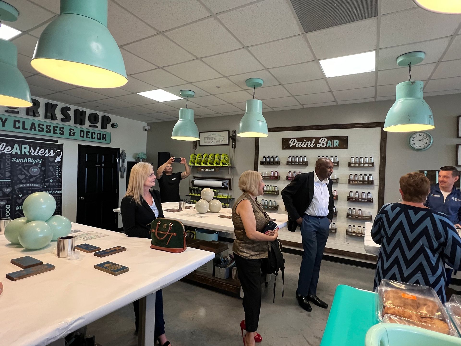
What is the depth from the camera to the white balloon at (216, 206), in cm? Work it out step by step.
Opposite edges: (215, 199), (215, 212)
Real span parallel to the image plane ≈ 20.8 cm
Span in pixels = 212 - 199 = 13 px
Focal length ≈ 250 px
Depth = focal length · real span / span in pixels = 250 · 20.8 / 13 = 400.0 cm
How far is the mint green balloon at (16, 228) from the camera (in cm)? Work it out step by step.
Opposite edges: (24, 217), (13, 243)
Real span parallel to the image plane ≈ 20.7 cm
Span in pixels = √((24 - 13)² + (243 - 217)²) = 28 px
Depth = focal length · real span / span in pixels = 250 · 20.7 / 28 = 184.8 cm
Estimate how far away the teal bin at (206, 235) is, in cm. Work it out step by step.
Opposite edges: (195, 233), (218, 236)
Real span parallel to the image plane ≈ 37.0 cm
Span in pixels = √((218 - 195)² + (236 - 233)²) = 23 px
Depth = focal length · real span / span in pixels = 250 · 37.0 / 23 = 402.2 cm
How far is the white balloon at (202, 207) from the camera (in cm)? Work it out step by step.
Opposite edges: (202, 199), (202, 213)
Real span parallel to the image plane ≈ 21.6 cm
Span in pixels = 213 - 199 = 14 px
Depth = focal length · real span / span in pixels = 250 · 21.6 / 14 = 385.7 cm
